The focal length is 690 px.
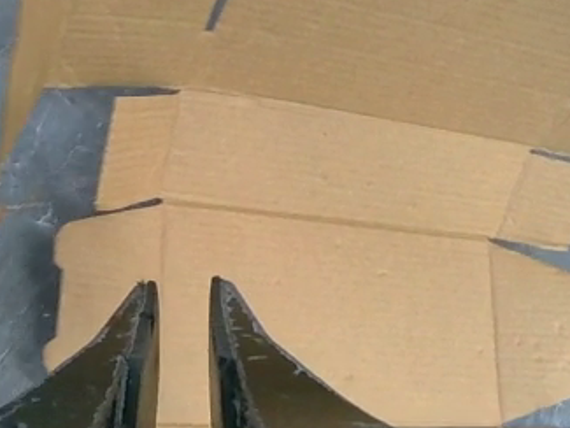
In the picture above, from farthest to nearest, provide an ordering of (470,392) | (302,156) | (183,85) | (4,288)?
(470,392)
(302,156)
(183,85)
(4,288)

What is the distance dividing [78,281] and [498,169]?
210mm

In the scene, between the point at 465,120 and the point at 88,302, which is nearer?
the point at 88,302

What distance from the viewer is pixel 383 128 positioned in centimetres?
32.2

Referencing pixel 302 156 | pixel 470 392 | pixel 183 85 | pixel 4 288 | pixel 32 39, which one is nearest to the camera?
pixel 32 39

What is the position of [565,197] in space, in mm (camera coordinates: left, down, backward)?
(-141, -9, -371)

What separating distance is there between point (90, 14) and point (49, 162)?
0.076 m

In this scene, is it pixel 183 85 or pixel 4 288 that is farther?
pixel 183 85

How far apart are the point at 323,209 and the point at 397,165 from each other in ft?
0.139

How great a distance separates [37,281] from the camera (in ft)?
0.872

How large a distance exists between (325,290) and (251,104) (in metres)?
0.089

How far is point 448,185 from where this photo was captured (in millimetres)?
343

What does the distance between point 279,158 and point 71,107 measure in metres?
0.094

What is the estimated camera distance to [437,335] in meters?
0.336

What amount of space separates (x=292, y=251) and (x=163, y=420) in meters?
0.092

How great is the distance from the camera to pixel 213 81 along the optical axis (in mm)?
282

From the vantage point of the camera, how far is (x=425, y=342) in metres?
0.332

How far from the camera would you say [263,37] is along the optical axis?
0.265 m

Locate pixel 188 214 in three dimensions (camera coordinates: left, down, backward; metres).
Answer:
(0.041, 0.000, -0.289)

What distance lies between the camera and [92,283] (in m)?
0.266

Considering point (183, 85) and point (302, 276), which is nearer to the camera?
point (183, 85)

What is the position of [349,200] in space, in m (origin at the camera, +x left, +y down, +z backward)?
(-0.029, -0.006, -0.322)

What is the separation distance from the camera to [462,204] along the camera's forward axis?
34.9cm
